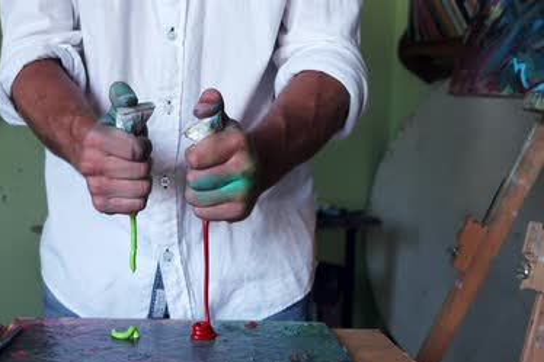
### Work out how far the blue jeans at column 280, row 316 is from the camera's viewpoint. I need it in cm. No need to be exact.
149 centimeters

